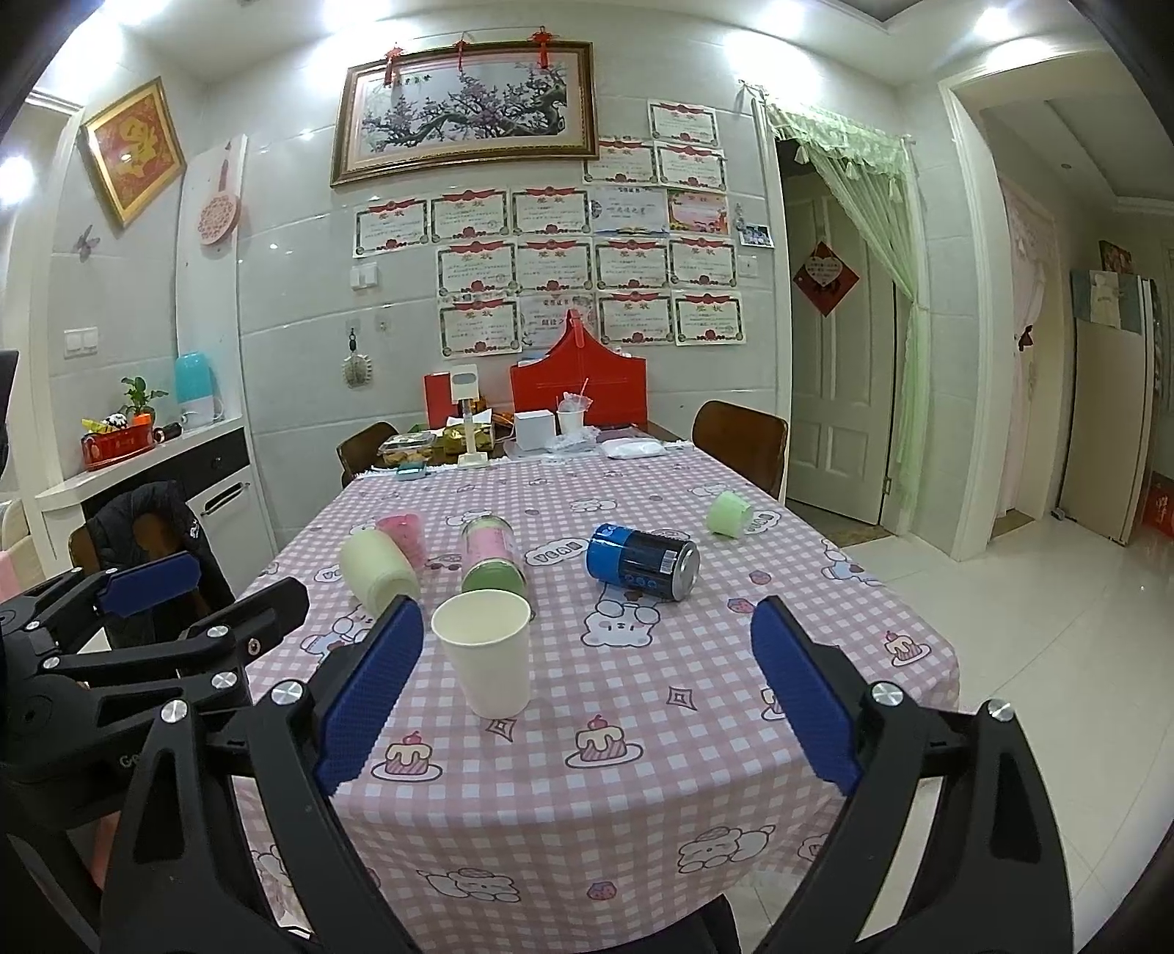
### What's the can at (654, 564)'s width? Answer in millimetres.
Approx. 59 mm

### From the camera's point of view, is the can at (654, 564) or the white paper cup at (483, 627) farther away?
The can

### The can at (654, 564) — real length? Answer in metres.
Approx. 0.120 m

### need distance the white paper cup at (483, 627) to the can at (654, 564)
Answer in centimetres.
Approx. 18.9 cm

